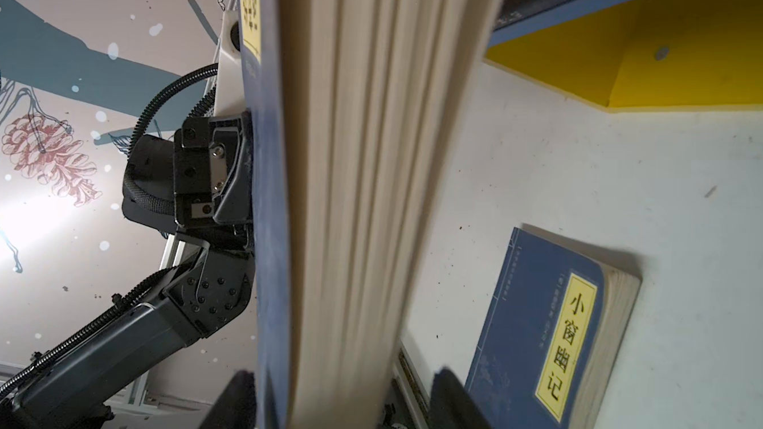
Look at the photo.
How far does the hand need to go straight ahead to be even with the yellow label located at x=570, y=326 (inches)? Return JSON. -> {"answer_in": 5.2}
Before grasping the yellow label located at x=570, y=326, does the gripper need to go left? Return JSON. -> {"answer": false}
